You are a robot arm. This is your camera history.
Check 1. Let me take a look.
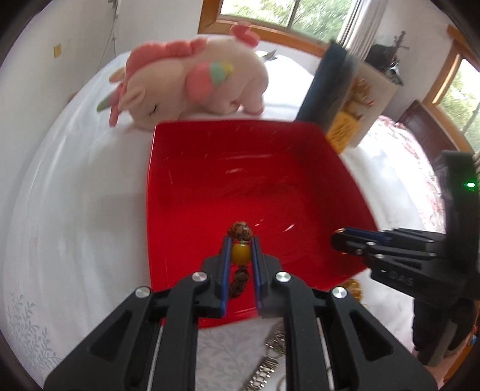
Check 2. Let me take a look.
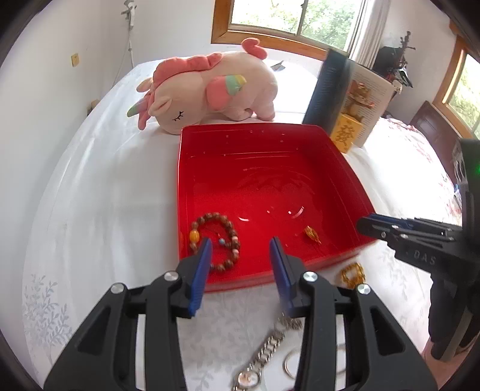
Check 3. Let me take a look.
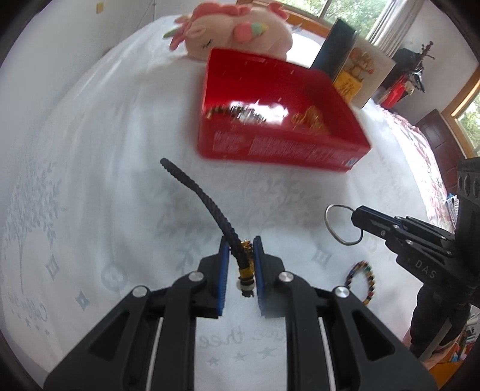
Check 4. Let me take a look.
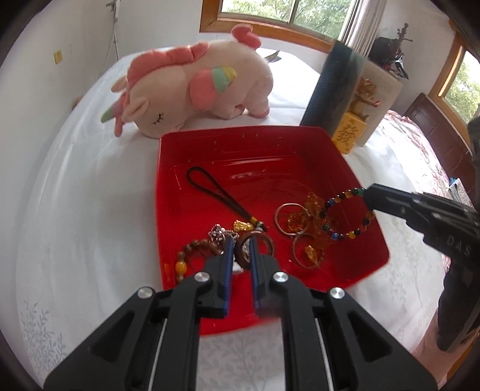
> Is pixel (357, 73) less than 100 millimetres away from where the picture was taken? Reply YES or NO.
NO
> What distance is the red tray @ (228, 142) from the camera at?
257 millimetres
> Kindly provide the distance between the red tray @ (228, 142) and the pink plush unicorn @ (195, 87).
96 millimetres
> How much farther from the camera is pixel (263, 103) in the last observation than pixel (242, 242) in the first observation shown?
212 millimetres
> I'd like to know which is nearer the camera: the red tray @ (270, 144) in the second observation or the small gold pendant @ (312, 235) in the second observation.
the small gold pendant
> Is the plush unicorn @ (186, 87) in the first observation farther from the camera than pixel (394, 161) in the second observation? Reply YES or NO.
NO
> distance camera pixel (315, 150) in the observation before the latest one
223 millimetres
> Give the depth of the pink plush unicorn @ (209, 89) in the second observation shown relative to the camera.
276 millimetres
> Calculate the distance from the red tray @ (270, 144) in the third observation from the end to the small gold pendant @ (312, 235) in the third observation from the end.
179 millimetres
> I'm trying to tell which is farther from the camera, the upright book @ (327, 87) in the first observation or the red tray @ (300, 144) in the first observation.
the red tray
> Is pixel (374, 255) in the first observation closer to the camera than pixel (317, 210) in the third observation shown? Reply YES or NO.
YES
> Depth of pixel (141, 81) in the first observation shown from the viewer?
194 millimetres
